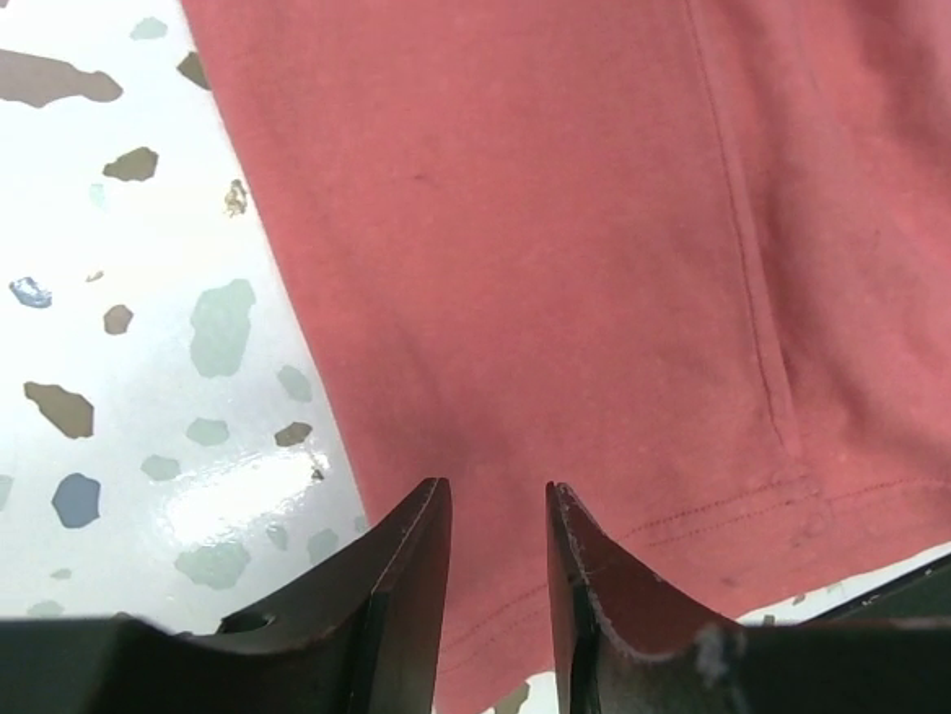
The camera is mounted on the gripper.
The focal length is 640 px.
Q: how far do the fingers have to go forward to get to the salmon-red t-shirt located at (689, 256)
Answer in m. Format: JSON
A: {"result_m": 0.075}
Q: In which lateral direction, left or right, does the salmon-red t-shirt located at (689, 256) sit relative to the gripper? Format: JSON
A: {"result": "right"}
